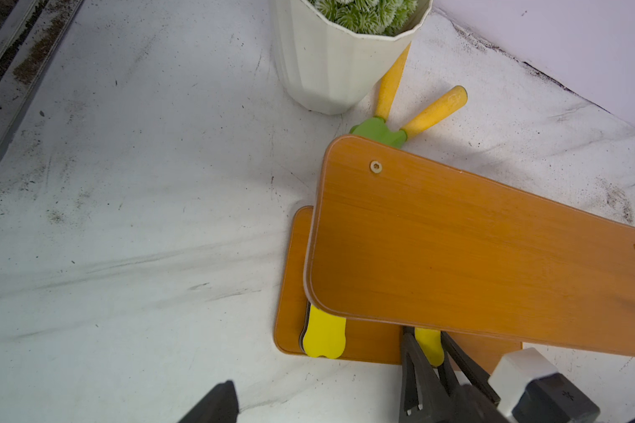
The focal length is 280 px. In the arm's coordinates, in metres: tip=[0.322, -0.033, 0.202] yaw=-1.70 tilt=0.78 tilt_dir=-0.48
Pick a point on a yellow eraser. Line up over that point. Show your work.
Yellow eraser: pixel (325, 332)
Where the gripper would land: (285, 348)
Error right in the image ≈ 0.031 m
Error up in the image ≈ 0.014 m
Image right, in the arm's axes = (cos(yaw), sin(yaw)) = (cos(-1.70), sin(-1.70)) = (-0.129, -0.992)
Image up, in the arm's axes = (-sin(yaw), cos(yaw)) = (0.992, -0.129)
Move = error right × image right + error up × image up = 0.031 × (-0.129, -0.992) + 0.014 × (0.992, -0.129) = (0.010, -0.033) m
Target = tip + move = (0.322, -0.033) + (0.010, -0.033) = (0.332, -0.066) m
Distance to move = √(0.010² + (-0.033)²) = 0.034 m
Lined up before the move (within 0.02 m)? 0.034 ≥ 0.02, so no
